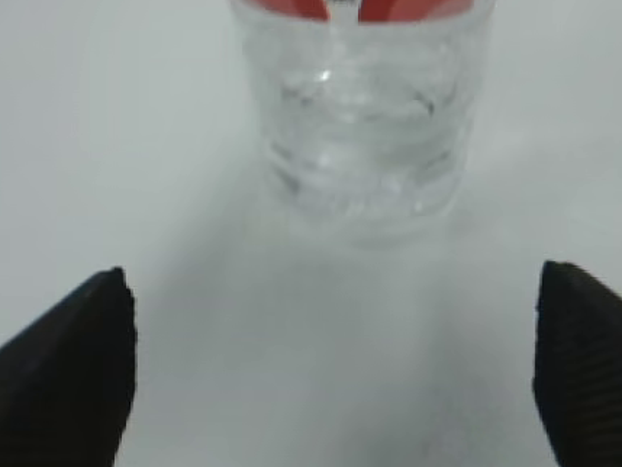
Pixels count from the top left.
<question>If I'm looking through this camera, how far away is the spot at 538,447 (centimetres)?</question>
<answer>21.4</answer>
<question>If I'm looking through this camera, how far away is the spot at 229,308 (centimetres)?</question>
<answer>23.7</answer>
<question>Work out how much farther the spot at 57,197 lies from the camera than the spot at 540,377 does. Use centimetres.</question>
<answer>14.1</answer>
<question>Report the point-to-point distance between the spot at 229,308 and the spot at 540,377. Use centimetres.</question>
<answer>13.5</answer>
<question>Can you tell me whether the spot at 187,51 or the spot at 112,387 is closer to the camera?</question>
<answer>spot at 112,387</answer>
